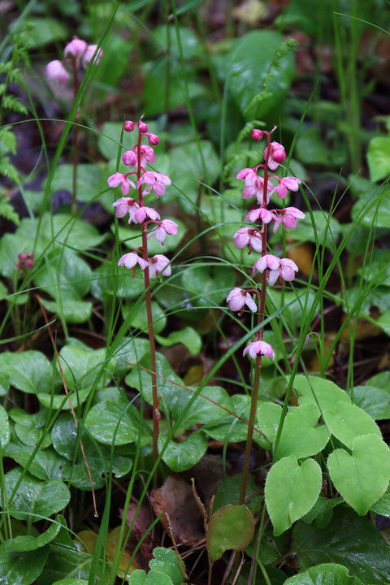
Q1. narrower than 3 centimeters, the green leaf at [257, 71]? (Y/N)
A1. N

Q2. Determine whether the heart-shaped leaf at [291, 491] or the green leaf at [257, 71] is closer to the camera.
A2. the heart-shaped leaf

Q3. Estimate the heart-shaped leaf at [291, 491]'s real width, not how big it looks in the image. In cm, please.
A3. around 2.5 centimeters

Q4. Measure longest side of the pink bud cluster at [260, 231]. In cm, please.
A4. around 10.7 centimeters

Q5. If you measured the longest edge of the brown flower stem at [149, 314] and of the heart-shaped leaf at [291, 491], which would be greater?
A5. the brown flower stem

